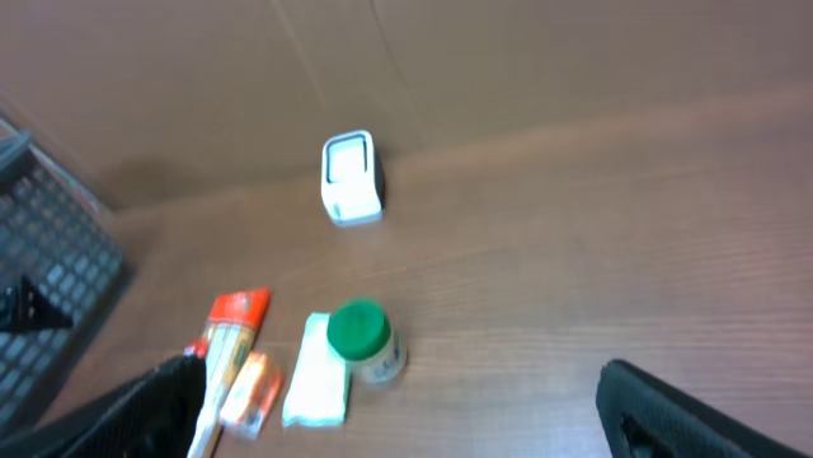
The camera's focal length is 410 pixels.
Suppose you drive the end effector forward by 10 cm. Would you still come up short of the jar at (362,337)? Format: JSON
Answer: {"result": true}
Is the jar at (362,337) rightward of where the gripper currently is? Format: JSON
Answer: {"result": false}
